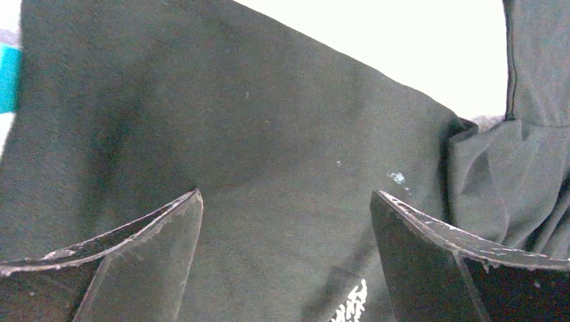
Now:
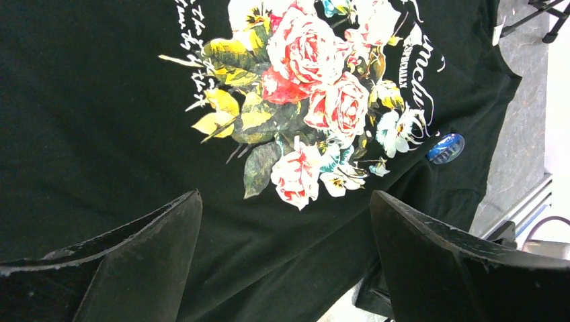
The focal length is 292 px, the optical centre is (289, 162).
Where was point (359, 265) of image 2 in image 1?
out of view
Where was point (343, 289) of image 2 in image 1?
out of view
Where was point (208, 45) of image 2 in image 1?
out of view
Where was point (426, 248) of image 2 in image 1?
on the gripper
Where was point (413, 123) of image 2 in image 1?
out of view
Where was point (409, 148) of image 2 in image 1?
out of view
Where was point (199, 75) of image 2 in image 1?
out of view
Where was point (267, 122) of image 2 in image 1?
out of view
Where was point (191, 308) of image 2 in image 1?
out of view
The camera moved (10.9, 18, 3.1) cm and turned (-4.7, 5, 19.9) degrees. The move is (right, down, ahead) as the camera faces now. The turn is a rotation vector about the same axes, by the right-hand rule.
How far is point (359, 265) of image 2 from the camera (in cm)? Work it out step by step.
In image 1: out of view, so can't triangulate
Estimated depth ≈ 30.8 cm
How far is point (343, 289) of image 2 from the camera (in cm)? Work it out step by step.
In image 1: out of view, so can't triangulate
Estimated depth ≈ 30.0 cm
